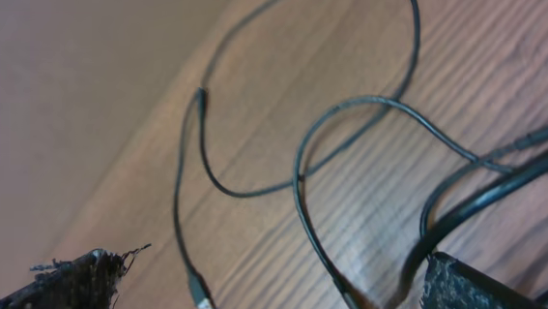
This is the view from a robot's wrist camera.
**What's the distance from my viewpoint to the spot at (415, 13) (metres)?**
0.263 m or so.

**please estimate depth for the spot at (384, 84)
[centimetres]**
Approximately 26.0 cm.

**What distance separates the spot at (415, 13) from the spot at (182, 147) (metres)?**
~0.278 m

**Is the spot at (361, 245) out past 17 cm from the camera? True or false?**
true

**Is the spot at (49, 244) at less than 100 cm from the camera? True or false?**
true

